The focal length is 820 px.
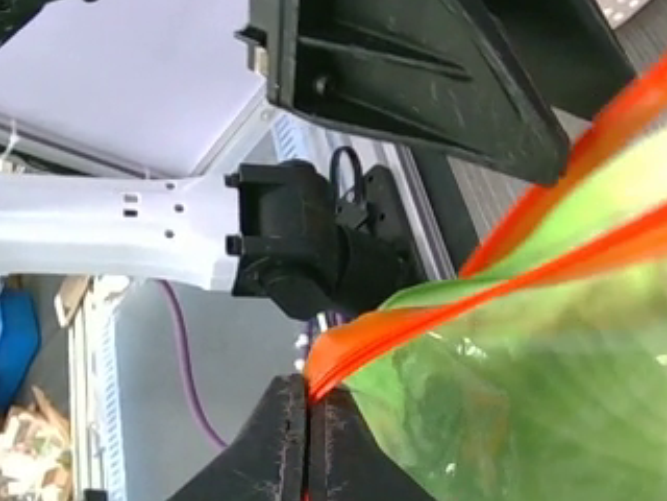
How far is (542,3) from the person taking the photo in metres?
0.248

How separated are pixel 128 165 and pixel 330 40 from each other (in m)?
0.677

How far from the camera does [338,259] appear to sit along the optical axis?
0.550 metres

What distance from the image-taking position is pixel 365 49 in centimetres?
22.5

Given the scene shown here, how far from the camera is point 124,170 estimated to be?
0.863 meters

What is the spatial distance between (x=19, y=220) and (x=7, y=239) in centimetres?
1.3

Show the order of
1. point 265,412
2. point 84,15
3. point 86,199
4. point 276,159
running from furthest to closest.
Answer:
1. point 276,159
2. point 84,15
3. point 86,199
4. point 265,412

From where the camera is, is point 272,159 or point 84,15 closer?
point 84,15

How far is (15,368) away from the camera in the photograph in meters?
2.978

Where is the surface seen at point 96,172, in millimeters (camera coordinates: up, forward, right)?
(79, 836, -242)

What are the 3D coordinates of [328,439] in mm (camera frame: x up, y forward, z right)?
(-25, 106, -1)

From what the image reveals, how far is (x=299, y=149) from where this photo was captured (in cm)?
76.7

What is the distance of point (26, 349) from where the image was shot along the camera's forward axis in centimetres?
301.8

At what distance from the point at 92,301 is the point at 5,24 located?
72.9cm

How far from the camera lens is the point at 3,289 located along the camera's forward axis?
3.142 meters

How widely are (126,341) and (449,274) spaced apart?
1.531ft

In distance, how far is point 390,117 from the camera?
0.776 ft

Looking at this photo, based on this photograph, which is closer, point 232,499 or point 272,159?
point 232,499

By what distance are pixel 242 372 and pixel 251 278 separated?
0.798 feet

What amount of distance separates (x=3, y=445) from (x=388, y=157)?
2.250 m

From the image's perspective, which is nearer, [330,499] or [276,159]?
[330,499]

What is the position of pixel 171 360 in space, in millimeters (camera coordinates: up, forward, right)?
(-112, 827, -165)

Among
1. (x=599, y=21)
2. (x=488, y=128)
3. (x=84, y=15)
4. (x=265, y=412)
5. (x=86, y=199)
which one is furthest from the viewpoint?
(x=84, y=15)
